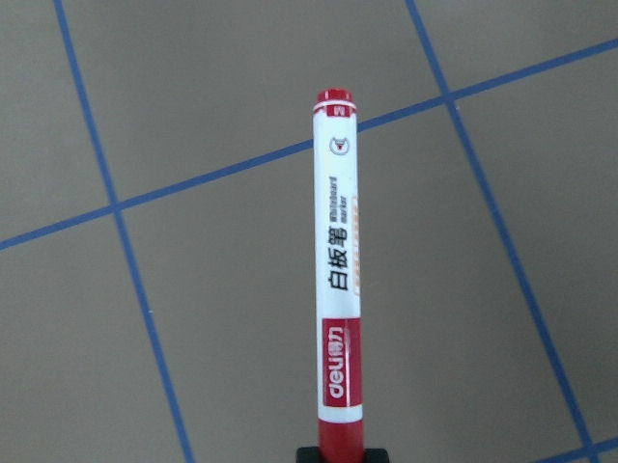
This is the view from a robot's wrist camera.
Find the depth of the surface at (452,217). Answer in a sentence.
The camera is separated from the surface at (452,217) by 19.2 in.

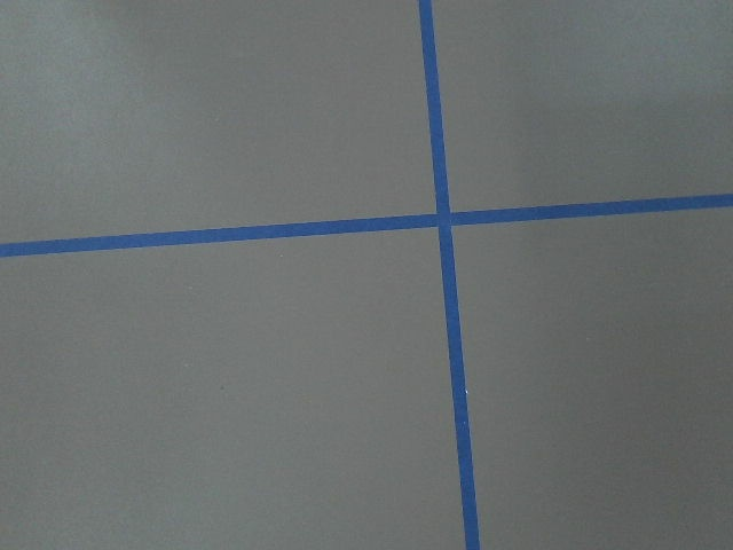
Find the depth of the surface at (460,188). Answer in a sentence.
The camera is separated from the surface at (460,188) by 16.0 in.

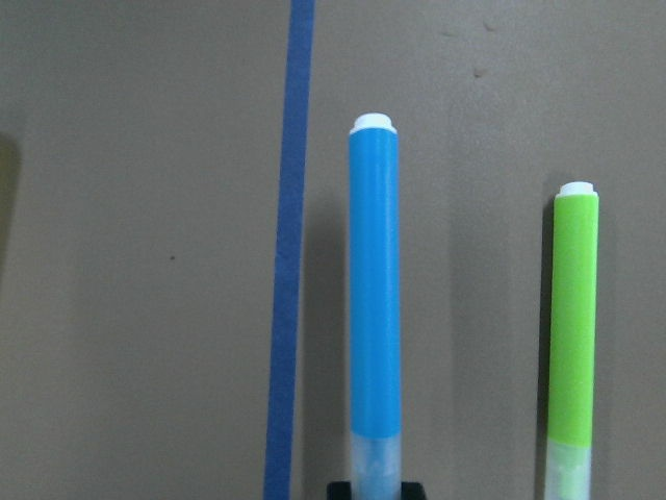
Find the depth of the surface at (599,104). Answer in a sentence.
The camera is separated from the surface at (599,104) by 7.8 in.

